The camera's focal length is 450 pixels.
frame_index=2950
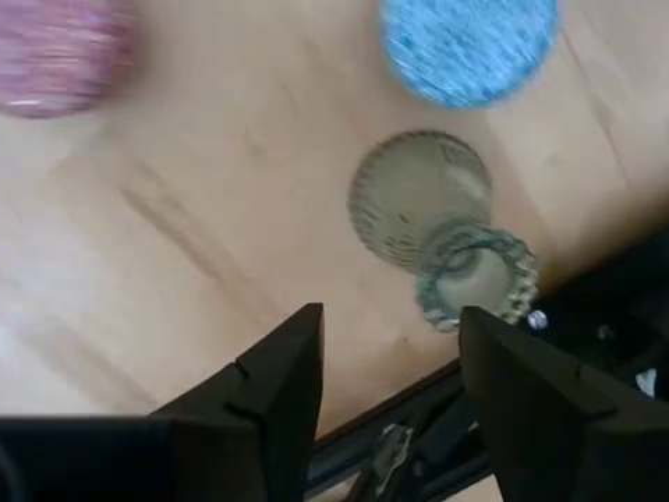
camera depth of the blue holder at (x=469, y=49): 15.7 cm
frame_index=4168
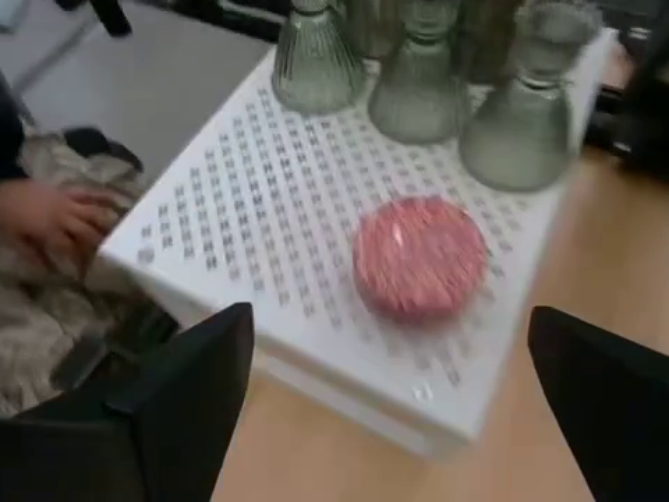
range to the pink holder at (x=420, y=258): 20.4 cm
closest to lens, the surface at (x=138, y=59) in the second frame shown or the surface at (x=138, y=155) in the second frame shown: the surface at (x=138, y=155) in the second frame shown
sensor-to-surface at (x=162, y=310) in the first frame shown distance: 23.9 cm
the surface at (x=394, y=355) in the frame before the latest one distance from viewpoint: 25.4 cm
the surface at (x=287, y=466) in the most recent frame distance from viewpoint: 34.2 cm
